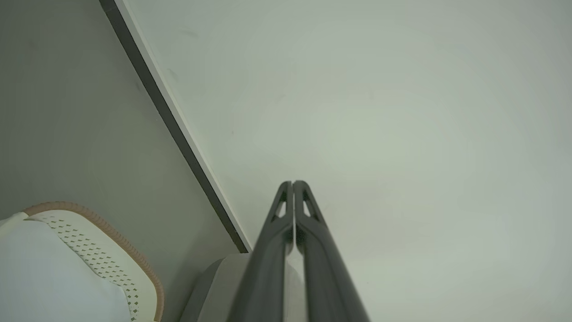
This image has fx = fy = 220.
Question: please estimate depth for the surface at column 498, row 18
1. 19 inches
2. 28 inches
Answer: 1.

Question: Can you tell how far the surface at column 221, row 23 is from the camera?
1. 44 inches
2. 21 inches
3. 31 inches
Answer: 2.

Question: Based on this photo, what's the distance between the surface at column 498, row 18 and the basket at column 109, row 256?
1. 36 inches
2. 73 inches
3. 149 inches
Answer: 1.

